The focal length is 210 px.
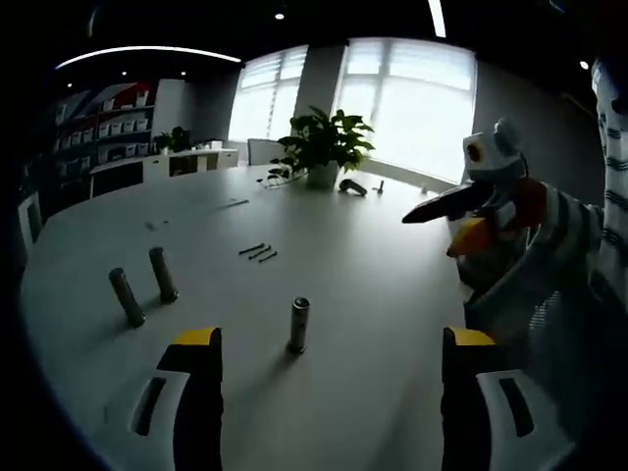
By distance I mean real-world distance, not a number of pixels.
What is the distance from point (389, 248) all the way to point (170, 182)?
879 mm

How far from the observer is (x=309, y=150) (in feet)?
2.58

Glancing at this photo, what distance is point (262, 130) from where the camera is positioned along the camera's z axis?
317.6 cm

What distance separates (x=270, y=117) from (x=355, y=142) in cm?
302.0

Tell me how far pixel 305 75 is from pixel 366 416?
3.45 meters

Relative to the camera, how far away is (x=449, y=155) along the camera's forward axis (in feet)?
6.34

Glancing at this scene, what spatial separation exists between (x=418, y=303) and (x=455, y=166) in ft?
7.58

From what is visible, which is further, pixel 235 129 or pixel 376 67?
pixel 235 129

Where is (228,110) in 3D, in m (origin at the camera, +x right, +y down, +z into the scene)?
(-2.162, -2.777, 3.442)

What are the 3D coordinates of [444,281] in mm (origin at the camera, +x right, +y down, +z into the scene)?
(216, 78, 341)

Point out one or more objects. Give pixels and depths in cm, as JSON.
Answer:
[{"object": "potted plant", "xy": [320, 147], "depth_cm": 78.9}]

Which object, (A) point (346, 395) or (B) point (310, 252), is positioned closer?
(A) point (346, 395)

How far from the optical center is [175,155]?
221.5 centimetres

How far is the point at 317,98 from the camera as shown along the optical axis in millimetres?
2414

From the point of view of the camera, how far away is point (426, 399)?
0.14 meters

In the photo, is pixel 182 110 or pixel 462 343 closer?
pixel 462 343

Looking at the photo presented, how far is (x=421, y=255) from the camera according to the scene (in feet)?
1.40

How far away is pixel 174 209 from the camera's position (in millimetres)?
427
